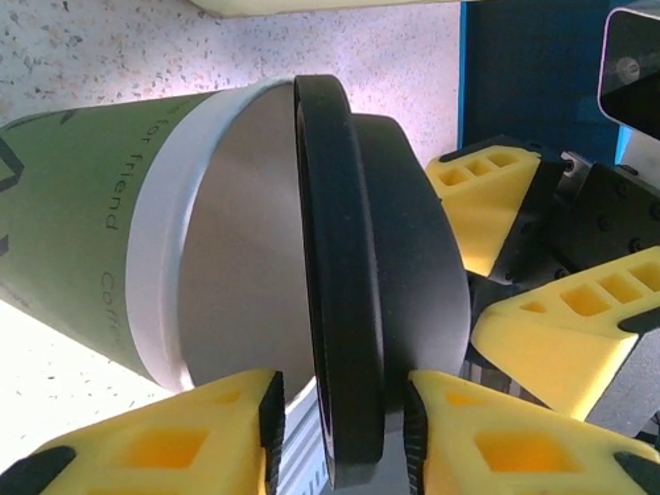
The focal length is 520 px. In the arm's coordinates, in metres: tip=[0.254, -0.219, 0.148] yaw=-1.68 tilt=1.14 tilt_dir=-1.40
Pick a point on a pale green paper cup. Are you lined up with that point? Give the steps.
Pale green paper cup: pixel (137, 226)
Where the gripper would land, going straight down: (52, 312)
Error right in the picture ≈ -0.007 m (as if seen from straight overhead; perspective puts the point's pixel right of the landing spot)
Error up in the picture ≈ 0.029 m
Picture right, in the arm's axes = (cos(yaw), sin(yaw)) = (cos(-1.68), sin(-1.68)) = (-0.109, -0.994)
Picture up, in the arm's axes = (-sin(yaw), cos(yaw)) = (0.994, -0.109)
Move = error right × picture right + error up × picture up = -0.007 × (-0.109, -0.994) + 0.029 × (0.994, -0.109) = (0.030, 0.004) m
Goal = tip + move = (0.254, -0.219) + (0.030, 0.004) = (0.284, -0.215) m
Length of the move = √(0.030² + 0.004²) = 0.030 m
Lined up (within 0.02 m)? 0.030 ≥ 0.02, so no
